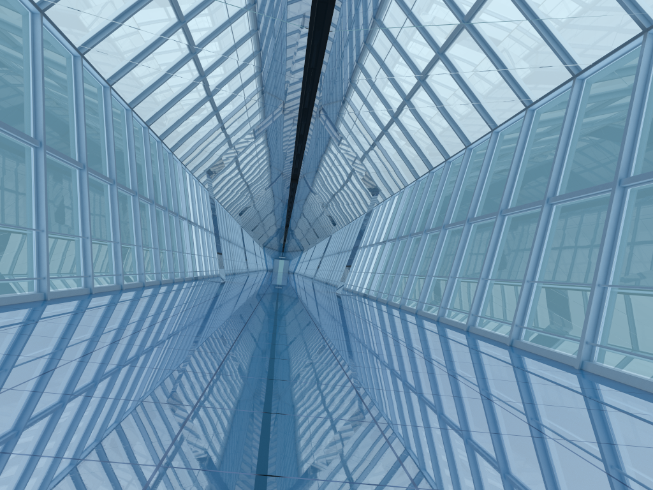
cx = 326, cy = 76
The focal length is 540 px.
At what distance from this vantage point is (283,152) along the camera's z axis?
1428 cm

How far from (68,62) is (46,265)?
30.0 m

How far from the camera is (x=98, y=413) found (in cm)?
266

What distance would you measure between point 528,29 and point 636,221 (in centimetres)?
3470

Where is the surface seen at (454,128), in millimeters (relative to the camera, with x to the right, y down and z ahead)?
(3022, 1226, 12762)

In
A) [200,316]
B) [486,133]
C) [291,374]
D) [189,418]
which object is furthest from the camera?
[486,133]

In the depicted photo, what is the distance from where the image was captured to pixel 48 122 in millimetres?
31354

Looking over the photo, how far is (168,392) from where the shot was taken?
322 centimetres

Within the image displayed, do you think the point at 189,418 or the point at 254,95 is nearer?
the point at 189,418

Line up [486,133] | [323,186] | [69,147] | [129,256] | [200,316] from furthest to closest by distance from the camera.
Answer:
[69,147] → [129,256] → [323,186] → [486,133] → [200,316]

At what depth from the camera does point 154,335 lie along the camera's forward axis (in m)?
5.46

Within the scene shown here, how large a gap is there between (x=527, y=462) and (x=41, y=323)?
4.88 m

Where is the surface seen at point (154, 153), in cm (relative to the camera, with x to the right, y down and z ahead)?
(-1029, 459, 3231)

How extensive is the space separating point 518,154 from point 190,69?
6.82 meters

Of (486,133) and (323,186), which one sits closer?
(486,133)

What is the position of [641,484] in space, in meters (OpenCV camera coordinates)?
(1.42, 1.84, 2.44)

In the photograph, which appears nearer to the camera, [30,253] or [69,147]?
[30,253]

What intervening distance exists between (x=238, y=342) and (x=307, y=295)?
13.3m

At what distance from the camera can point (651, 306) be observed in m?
33.4

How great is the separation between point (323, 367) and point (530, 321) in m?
27.5

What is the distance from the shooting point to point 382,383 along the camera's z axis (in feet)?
13.6

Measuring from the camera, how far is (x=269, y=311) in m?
9.91

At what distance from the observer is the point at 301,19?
6.48m
